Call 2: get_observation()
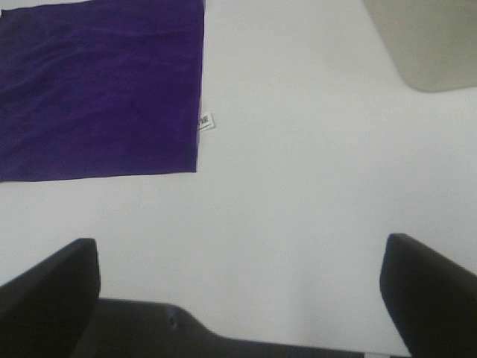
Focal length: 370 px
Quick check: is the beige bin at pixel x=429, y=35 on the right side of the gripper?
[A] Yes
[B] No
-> [A] Yes
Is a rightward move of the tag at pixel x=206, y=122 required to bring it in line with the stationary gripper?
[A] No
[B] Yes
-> [B] Yes
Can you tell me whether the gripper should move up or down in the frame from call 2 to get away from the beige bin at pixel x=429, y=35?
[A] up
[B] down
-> [B] down
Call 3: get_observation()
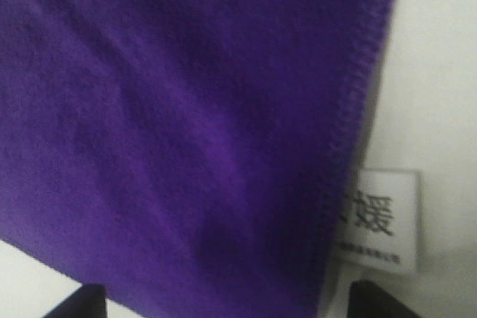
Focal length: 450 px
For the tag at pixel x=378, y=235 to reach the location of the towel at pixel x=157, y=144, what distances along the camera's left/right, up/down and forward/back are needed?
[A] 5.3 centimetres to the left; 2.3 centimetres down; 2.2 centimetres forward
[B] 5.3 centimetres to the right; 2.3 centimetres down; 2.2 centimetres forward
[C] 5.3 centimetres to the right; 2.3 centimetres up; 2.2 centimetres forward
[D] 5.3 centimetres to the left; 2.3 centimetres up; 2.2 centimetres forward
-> [D] 5.3 centimetres to the left; 2.3 centimetres up; 2.2 centimetres forward
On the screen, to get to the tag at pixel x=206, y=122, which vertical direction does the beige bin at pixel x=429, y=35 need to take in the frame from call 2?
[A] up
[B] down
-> [B] down
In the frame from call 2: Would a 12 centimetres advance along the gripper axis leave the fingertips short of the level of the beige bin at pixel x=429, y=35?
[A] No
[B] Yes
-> [B] Yes
